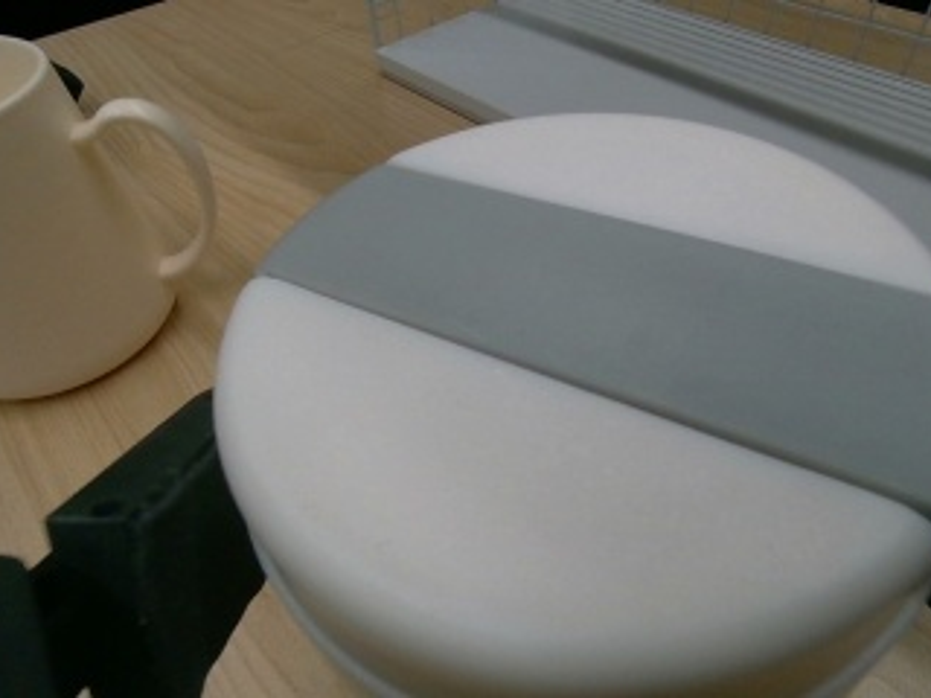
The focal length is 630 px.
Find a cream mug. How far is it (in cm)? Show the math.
Pixel: (36, 298)
Edge pixels: (56, 77), (56, 391)
Size in pixels = 391 - 77 = 314 px
True size ≈ 9.9 cm
Distance = focal length · true size / size in pixels = 630 · 9.9 / 314 = 19.9 cm
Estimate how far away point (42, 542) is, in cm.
18.0
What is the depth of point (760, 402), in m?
0.064
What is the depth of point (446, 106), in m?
0.336
